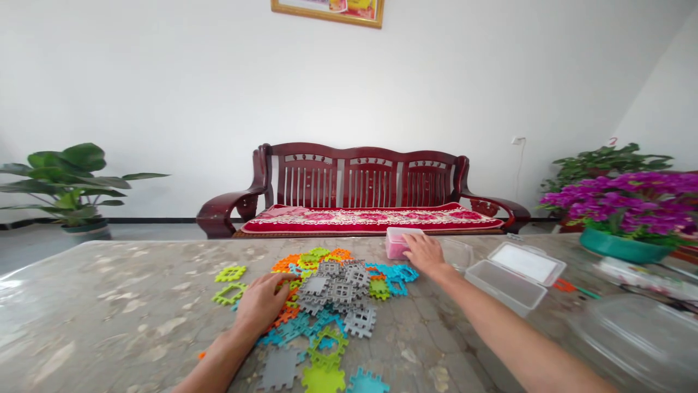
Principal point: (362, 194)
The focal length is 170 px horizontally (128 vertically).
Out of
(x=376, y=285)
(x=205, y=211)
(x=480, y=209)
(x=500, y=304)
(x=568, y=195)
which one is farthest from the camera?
(x=480, y=209)

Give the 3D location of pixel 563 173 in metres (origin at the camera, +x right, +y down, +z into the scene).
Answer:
(1.999, -0.272, 1.708)

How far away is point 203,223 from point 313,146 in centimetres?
92.4

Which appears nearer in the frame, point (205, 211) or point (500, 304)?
point (500, 304)

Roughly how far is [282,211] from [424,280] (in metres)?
1.040

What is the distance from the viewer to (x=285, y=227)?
0.913m

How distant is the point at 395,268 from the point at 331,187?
1033mm

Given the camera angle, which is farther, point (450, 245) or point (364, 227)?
point (364, 227)

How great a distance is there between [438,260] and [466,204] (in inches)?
51.39

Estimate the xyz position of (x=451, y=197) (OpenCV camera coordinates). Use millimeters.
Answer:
(803, 41, 1553)

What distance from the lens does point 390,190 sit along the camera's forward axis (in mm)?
1462

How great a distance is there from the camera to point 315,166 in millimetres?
1353

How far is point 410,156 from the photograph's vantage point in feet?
4.723

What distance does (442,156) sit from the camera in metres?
1.537

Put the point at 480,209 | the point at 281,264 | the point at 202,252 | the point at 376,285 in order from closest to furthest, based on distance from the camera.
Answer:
the point at 376,285 → the point at 281,264 → the point at 202,252 → the point at 480,209

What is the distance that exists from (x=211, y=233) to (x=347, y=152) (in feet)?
3.459

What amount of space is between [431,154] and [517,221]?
88.8 centimetres

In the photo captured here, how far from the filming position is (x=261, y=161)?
4.039 ft

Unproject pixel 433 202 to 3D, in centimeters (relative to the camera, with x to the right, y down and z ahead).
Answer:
(63.7, 9.8, 153.9)

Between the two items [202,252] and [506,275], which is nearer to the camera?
[506,275]

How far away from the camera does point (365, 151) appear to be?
1363mm

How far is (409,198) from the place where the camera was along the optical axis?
4.887 feet

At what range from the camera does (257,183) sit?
49.32 inches
